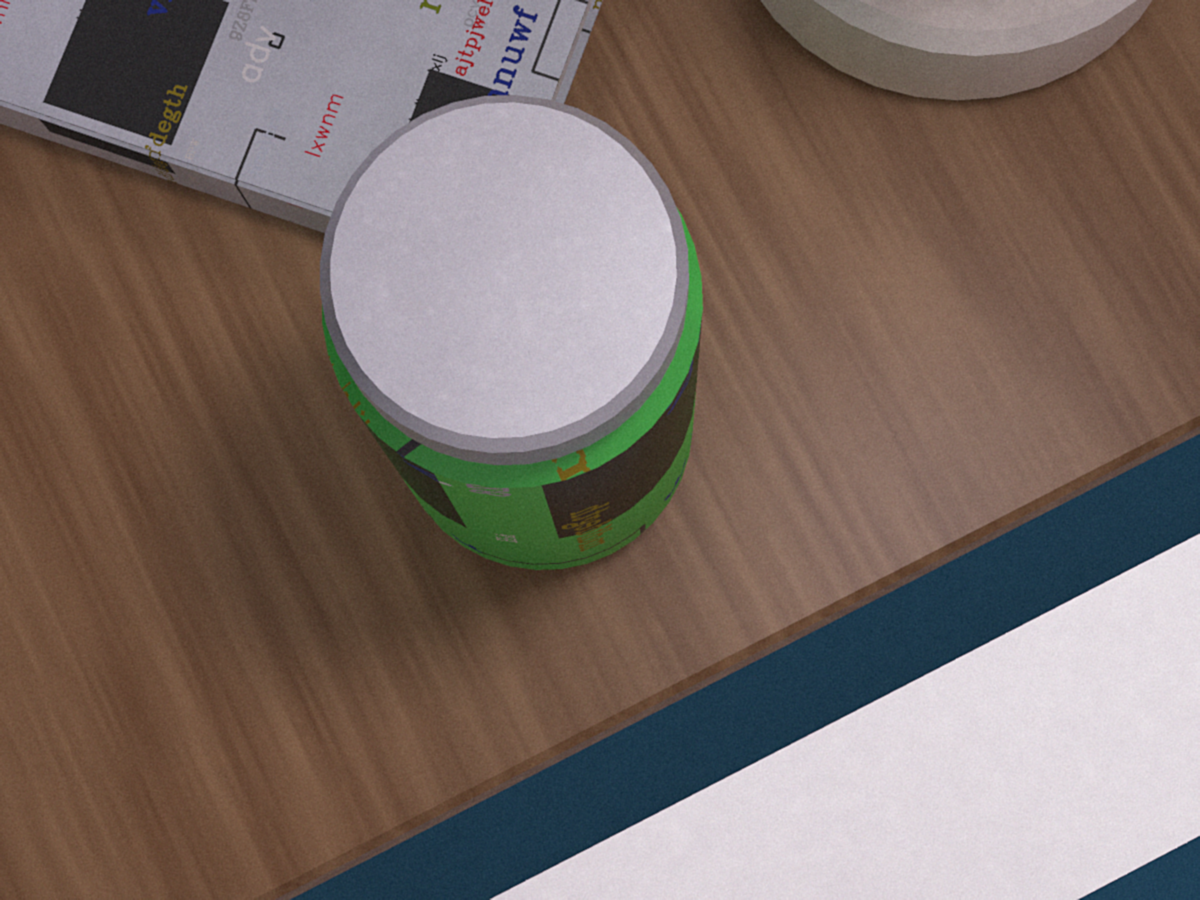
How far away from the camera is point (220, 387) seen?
0.468 m

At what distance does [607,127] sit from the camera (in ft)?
1.116

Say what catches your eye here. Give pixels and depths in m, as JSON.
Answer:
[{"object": "jar", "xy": [518, 326], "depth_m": 0.333}]

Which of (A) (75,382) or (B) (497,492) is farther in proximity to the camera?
(A) (75,382)

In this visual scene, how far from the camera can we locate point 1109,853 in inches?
6.29

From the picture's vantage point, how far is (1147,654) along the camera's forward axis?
0.533ft

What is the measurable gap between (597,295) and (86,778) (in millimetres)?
188

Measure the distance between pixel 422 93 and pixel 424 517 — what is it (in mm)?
93

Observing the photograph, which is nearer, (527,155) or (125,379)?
(527,155)

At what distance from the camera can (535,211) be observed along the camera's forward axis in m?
0.337

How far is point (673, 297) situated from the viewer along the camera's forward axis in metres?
0.333

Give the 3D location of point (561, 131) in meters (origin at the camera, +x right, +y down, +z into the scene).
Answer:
(-0.006, -0.051, 0.339)

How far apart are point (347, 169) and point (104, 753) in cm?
13.6

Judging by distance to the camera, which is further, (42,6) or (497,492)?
(42,6)

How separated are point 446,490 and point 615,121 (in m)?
0.141

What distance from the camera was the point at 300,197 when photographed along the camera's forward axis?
1.499 feet

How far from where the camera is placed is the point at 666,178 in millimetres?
474

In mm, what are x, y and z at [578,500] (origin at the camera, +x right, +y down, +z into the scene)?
(-4, 9, 372)
